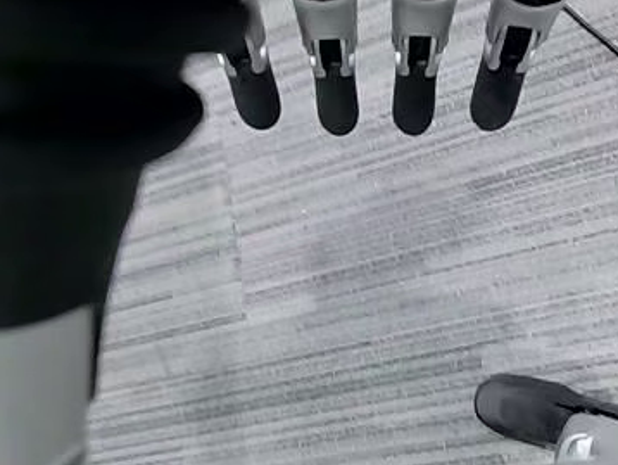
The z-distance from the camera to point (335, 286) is 0.660 m.
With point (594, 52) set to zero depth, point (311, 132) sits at 0.116 m.
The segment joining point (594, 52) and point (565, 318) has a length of 0.297 m.
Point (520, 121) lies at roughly 0.599 m from the camera.
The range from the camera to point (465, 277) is 0.601 m.
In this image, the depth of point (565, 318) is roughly 0.559 m.
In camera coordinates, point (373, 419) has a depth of 0.626 m.
